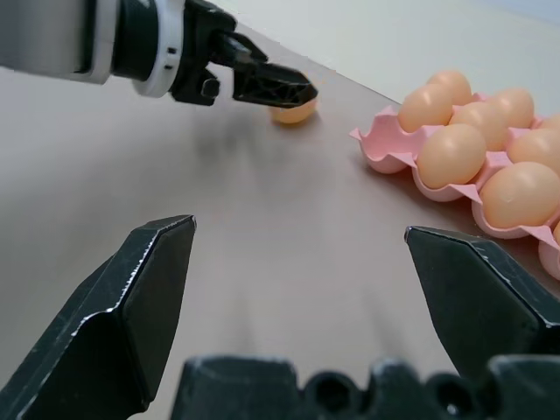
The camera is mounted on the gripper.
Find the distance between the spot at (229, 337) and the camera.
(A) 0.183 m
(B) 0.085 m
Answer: (A)
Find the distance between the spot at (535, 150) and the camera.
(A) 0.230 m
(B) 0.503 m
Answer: (A)
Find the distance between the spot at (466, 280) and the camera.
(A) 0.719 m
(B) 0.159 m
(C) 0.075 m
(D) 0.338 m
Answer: (C)
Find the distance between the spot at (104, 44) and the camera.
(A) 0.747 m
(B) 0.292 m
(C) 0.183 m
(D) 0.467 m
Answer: (C)
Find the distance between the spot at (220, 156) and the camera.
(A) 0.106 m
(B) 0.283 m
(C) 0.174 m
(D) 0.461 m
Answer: (B)
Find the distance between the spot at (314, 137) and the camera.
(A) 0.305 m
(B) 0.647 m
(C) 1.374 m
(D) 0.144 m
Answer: (A)
